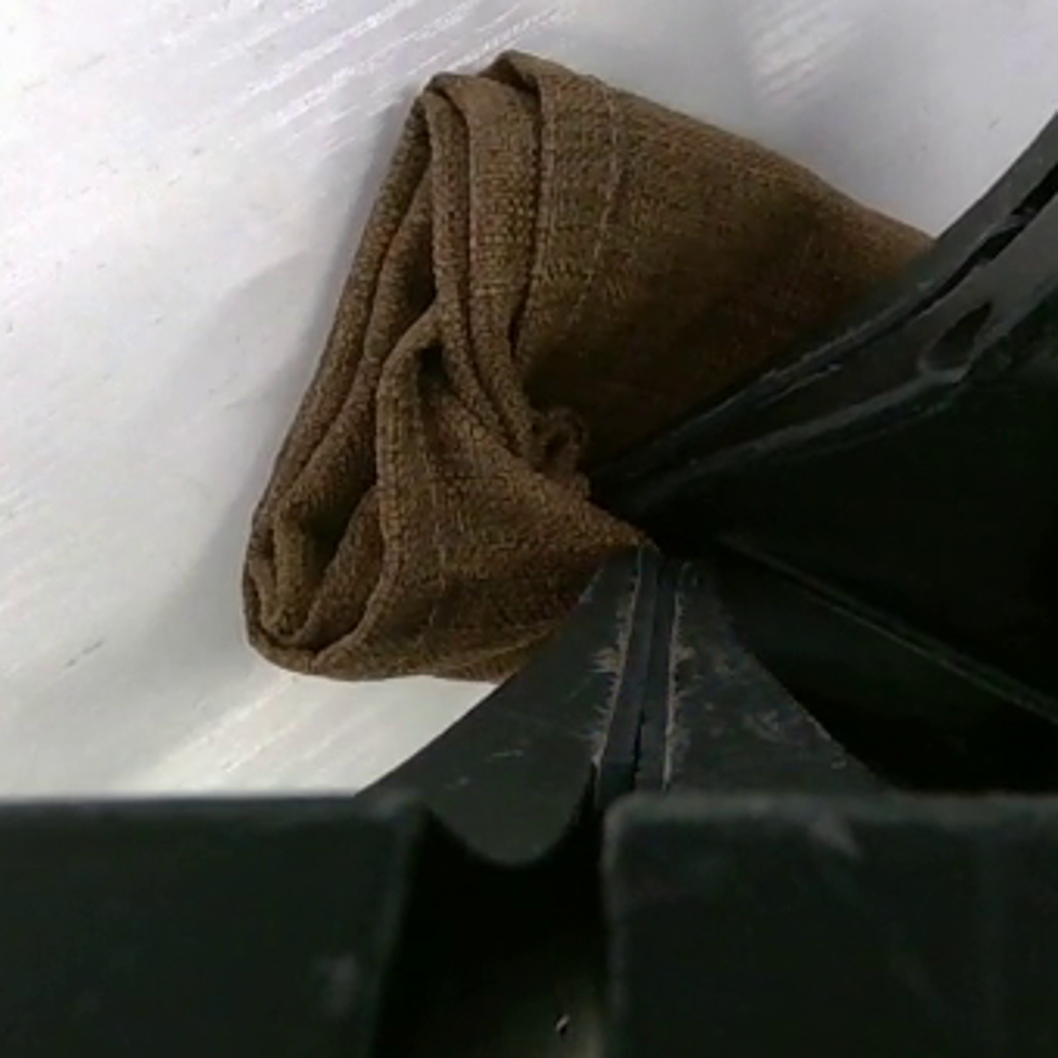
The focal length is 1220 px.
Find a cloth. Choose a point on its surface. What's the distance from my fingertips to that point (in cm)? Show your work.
Where the fingertips would meet: at (664, 573), depth: about 14.9 cm
Cloth: at (583, 259), depth: about 15.2 cm
Forward = object depth - fingertip depth = 15.2 - 14.9 = 0.3 cm
Right of the fingertips: about -1.0 cm
Down from the fingertips: about -3.9 cm
Straight-line distance = sqrt(forward^2 + right^2 + down^2) = sqrt(0.3^2 + (-1.0)^2 + (-3.9)^2) = 4.0 cm
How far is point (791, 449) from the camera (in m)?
0.13
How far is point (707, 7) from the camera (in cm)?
17.1
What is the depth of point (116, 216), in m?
0.14
